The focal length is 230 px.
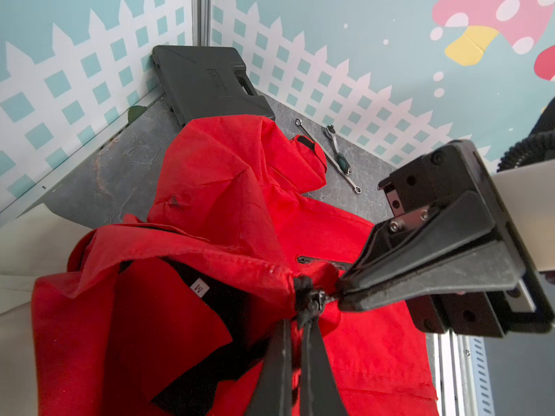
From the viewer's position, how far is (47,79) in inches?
13.69

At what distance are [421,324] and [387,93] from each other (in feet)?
1.83

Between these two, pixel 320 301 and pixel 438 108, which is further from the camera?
pixel 438 108

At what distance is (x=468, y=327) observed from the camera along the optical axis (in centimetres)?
12.9

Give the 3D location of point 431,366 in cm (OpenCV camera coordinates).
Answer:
(28.4, 27.2, 41.3)

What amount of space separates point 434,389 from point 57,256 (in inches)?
23.52

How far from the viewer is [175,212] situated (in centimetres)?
24.6

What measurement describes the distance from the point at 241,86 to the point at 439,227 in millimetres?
511

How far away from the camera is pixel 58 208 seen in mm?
372

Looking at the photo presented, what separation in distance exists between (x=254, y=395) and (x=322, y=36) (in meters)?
0.63

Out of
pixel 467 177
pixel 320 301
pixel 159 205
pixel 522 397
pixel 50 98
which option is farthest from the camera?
pixel 522 397

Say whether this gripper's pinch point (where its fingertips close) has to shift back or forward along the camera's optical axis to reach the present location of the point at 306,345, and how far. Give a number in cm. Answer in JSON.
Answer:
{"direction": "back", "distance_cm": 1.9}

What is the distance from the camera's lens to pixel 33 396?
0.24m

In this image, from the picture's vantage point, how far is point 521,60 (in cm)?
41.4

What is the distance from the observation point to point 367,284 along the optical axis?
0.10m

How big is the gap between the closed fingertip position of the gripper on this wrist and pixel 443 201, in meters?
0.10

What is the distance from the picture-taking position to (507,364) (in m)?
0.45

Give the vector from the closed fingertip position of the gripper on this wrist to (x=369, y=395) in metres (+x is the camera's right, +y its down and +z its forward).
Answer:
(0.131, 0.214, 0.248)

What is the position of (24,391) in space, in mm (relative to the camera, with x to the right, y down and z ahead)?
(-235, 160, 241)

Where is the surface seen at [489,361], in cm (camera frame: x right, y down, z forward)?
(43.0, 29.1, 44.4)

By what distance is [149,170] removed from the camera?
0.44m

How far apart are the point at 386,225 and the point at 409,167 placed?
3.8 cm

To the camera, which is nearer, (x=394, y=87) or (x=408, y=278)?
(x=408, y=278)

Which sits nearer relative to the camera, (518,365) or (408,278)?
(408,278)

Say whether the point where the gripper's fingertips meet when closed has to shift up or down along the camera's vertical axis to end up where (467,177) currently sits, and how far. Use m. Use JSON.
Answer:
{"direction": "up", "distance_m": 0.063}

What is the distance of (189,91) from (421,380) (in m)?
0.65

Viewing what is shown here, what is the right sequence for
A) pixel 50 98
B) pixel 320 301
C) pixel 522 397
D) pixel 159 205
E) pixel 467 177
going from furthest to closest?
pixel 522 397 → pixel 50 98 → pixel 159 205 → pixel 467 177 → pixel 320 301
